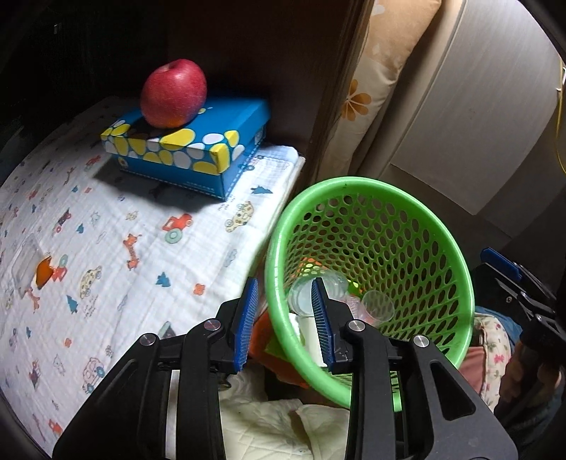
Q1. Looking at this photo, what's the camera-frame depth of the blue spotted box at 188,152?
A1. 20.7 cm

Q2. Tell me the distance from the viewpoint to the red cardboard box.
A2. No red cardboard box in view, so I can't say.

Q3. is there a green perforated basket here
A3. yes

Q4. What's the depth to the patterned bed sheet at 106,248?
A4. 21.2 cm

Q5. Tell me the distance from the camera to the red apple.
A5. 18.0 cm

